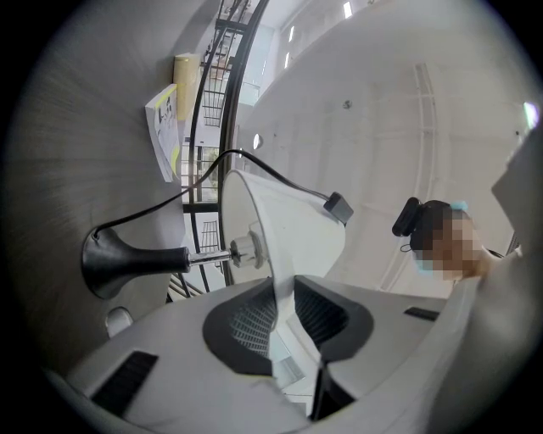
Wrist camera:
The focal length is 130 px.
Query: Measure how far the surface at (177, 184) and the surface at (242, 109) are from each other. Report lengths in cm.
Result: 600.8 cm
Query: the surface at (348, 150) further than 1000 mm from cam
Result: yep
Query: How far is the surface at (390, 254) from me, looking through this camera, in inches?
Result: I'd say 67.8 in.
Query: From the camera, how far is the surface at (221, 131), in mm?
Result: Close to 706 mm.
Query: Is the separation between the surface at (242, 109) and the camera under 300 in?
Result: yep
